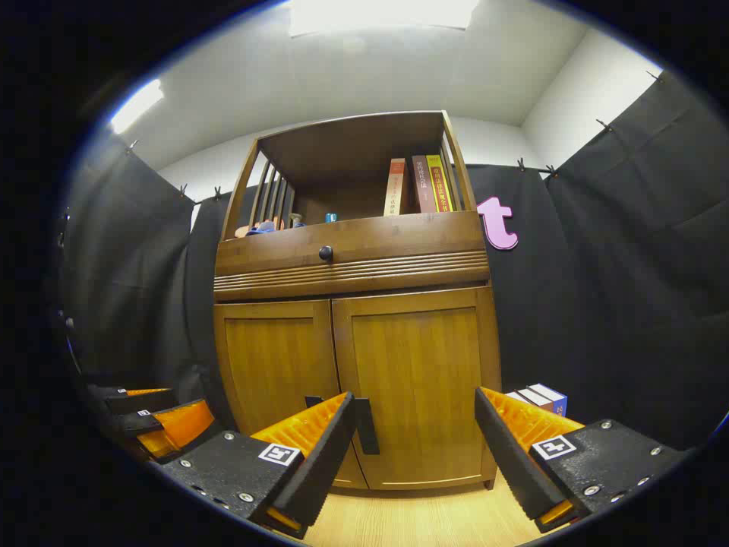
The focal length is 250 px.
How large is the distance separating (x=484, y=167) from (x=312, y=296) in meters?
1.20

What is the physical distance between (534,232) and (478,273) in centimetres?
83.2

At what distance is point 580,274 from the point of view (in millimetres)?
814

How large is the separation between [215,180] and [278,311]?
2213mm

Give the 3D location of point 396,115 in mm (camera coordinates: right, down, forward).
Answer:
(70, -538, 578)

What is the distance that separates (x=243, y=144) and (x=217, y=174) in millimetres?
453

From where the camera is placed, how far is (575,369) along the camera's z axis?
2.335ft

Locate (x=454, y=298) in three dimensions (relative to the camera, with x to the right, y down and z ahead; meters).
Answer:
(0.151, 0.049, 0.388)

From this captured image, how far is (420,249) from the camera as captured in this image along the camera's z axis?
0.43 meters

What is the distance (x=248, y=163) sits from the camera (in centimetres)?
61.9

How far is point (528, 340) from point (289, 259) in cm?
95.8

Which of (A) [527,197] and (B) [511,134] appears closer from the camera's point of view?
(A) [527,197]

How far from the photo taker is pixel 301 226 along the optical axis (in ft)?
2.72

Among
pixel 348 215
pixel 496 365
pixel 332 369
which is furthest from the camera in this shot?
pixel 348 215

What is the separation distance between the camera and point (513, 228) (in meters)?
0.95

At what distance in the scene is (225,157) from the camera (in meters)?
1.96

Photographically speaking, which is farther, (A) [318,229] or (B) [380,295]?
(A) [318,229]

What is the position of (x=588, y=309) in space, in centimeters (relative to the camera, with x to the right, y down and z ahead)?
(101.4, 18.6, 74.6)

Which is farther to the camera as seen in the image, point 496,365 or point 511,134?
point 511,134

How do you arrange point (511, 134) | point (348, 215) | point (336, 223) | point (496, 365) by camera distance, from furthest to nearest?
point (511, 134)
point (348, 215)
point (336, 223)
point (496, 365)

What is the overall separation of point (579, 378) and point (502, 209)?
1.02 m

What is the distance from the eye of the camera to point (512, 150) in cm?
162.5

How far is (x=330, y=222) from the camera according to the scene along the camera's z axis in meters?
0.47
